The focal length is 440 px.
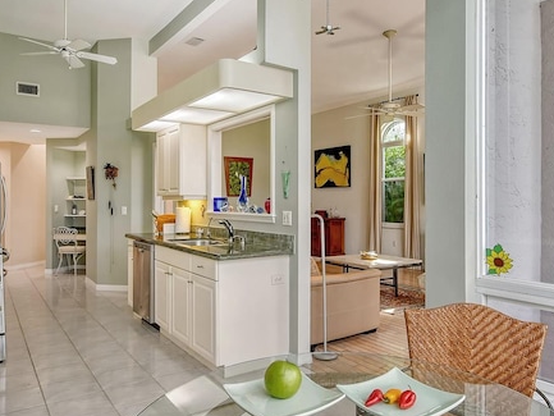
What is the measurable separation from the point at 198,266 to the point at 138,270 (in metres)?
1.59

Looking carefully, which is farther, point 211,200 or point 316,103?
point 316,103

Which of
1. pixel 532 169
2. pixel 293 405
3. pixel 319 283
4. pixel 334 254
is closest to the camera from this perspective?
pixel 293 405

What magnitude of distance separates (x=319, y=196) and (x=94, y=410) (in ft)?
26.2

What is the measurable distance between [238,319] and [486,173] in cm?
211

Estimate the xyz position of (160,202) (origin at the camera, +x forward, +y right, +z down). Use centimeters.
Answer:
(657, -172, -8)

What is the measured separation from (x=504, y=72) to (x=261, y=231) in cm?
243

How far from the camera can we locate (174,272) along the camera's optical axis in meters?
4.15

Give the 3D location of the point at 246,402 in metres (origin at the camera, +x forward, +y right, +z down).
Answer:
(1.26, -0.09, 0.55)

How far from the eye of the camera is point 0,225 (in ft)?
16.0

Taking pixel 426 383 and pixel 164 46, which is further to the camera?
pixel 164 46

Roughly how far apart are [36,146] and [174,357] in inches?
295

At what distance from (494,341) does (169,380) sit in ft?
7.95

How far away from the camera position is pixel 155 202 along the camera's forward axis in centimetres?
654

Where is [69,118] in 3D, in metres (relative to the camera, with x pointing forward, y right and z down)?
(6.82, -3.19, -1.38)

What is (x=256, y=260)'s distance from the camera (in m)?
3.58

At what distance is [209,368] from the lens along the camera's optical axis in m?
3.56

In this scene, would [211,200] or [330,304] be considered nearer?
[330,304]

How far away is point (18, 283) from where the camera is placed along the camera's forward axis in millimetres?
7323

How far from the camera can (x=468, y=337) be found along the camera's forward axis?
6.23ft

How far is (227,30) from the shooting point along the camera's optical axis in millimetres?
5829

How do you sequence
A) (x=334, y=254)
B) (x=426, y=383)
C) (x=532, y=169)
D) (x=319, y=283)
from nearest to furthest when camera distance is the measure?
(x=426, y=383)
(x=532, y=169)
(x=319, y=283)
(x=334, y=254)

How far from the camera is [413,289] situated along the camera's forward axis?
22.4ft
